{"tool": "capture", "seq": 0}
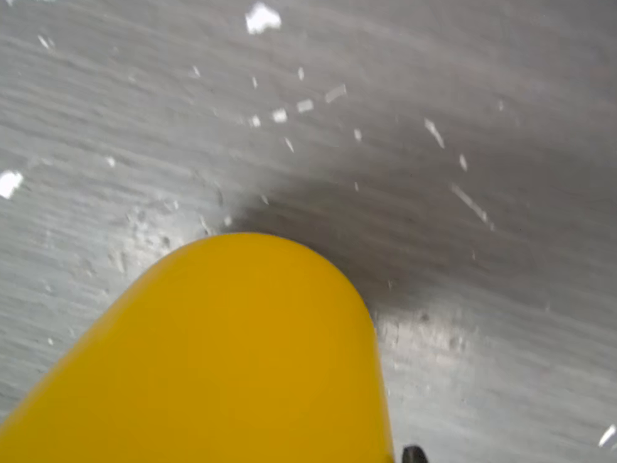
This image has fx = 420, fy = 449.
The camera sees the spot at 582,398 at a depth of 13.7 centimetres.
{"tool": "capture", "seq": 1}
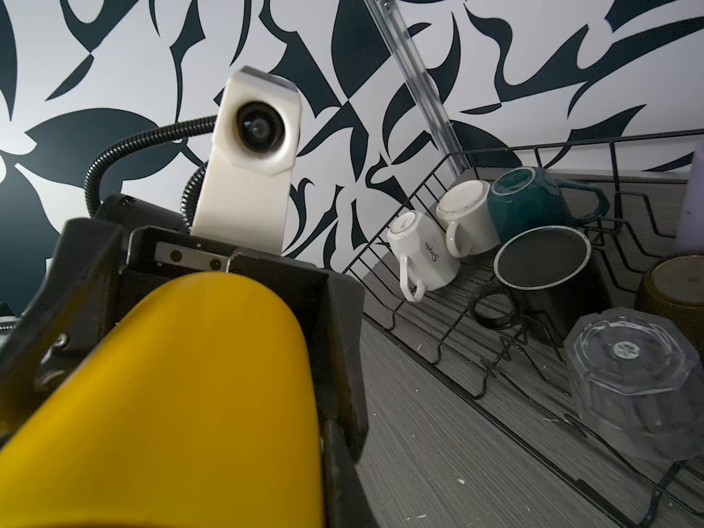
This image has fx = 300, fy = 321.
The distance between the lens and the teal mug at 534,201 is 36.7 centimetres.
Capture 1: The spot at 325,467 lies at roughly 7.4 centimetres from the camera.
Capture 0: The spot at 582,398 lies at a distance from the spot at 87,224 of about 18.4 centimetres.
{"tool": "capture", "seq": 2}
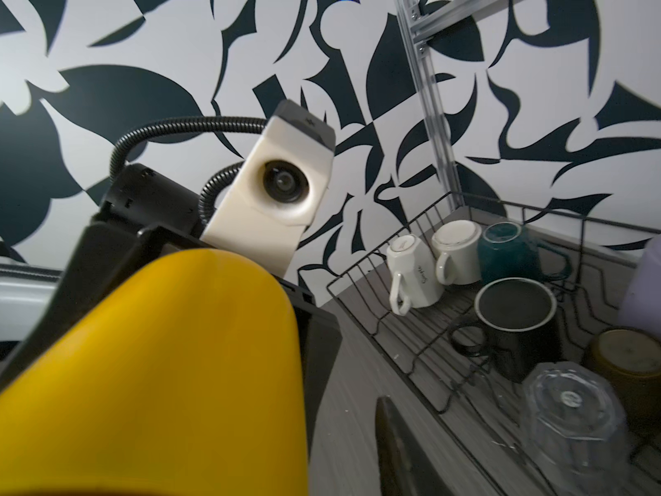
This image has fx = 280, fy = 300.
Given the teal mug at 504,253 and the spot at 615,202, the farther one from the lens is the spot at 615,202.
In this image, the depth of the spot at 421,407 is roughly 39.8 centimetres.
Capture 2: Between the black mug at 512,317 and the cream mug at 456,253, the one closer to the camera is the black mug.
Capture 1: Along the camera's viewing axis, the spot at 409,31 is 61.6 centimetres out.
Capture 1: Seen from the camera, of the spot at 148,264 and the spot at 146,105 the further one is the spot at 146,105.
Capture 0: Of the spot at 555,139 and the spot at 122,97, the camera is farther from the spot at 122,97.
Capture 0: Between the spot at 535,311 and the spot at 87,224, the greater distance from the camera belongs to the spot at 87,224.
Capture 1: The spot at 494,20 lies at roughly 49.9 centimetres from the camera.
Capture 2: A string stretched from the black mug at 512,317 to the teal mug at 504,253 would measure 10.0 centimetres.
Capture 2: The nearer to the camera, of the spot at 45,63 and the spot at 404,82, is the spot at 45,63.
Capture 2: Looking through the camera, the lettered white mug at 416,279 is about 47.2 centimetres away.
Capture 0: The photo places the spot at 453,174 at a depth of 13.2 centimetres.
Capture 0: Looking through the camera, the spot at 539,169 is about 12.5 centimetres away.
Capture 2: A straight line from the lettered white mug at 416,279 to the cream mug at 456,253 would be 7.9 centimetres long.
